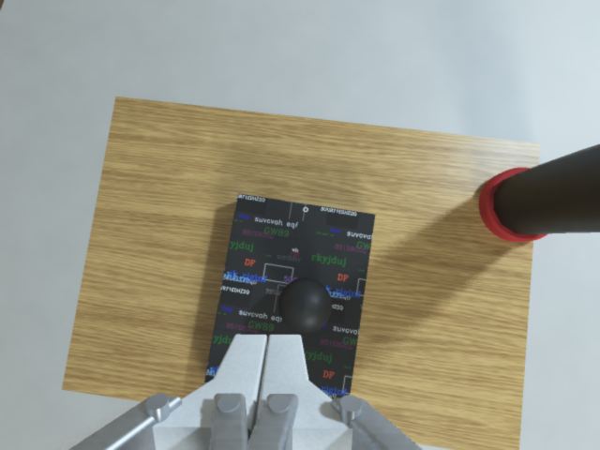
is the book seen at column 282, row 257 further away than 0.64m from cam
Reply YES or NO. NO.
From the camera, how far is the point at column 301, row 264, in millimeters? 393mm.
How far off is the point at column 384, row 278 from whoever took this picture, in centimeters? 42.3cm.
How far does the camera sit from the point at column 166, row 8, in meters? 0.467m.
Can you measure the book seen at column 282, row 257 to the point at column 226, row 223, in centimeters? 9.3cm.
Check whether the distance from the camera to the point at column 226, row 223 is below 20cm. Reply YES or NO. NO.
